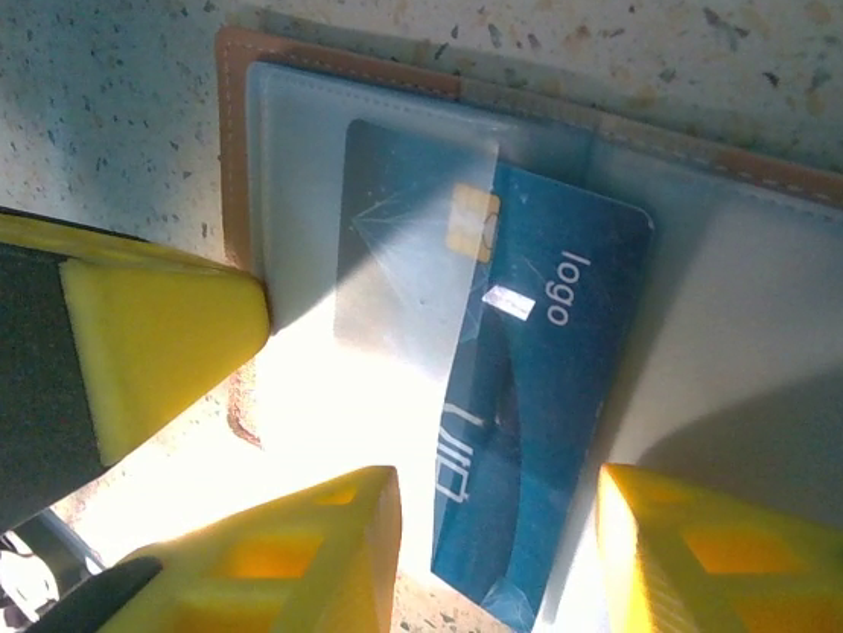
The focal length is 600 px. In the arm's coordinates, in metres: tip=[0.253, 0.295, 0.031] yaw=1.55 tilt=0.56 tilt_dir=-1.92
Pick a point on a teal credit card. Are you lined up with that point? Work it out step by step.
Teal credit card: pixel (534, 405)
Spot straight below the gripper: (528, 462)
Error right in the picture ~ 0.002 m
Error up in the picture ~ 0.012 m
Picture right, in the arm's axes = (cos(yaw), sin(yaw)) = (cos(1.55), sin(1.55)) = (0.021, 1.000)
Picture up, in the arm's axes = (-sin(yaw), cos(yaw)) = (-1.000, 0.021)
Move = error right * picture right + error up * picture up = 0.002 * (0.021, 1.000) + 0.012 * (-1.000, 0.021) = (-0.012, 0.002) m
Goal = tip + move = (0.253, 0.295) + (-0.012, 0.002) = (0.241, 0.297) m
Distance to move = sqrt((-0.012)**2 + 0.002**2) = 0.012 m
Lined up (within 0.02 m)? 0.012 < 0.02, so yes
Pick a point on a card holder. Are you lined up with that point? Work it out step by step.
Card holder: pixel (790, 361)
Spot straight below the gripper: (528, 462)
Error right in the picture ~ 0.037 m
Error up in the picture ~ 0.023 m
Picture right, in the arm's axes = (cos(yaw), sin(yaw)) = (cos(1.55), sin(1.55)) = (0.021, 1.000)
Picture up, in the arm's axes = (-sin(yaw), cos(yaw)) = (-1.000, 0.021)
Move = error right * picture right + error up * picture up = 0.037 * (0.021, 1.000) + 0.023 * (-1.000, 0.021) = (-0.022, 0.037) m
Goal = tip + move = (0.253, 0.295) + (-0.022, 0.037) = (0.231, 0.332) m
Distance to move = sqrt((-0.022)**2 + 0.037**2) = 0.043 m
Lined up (within 0.02 m)? 0.043 >= 0.02, so no
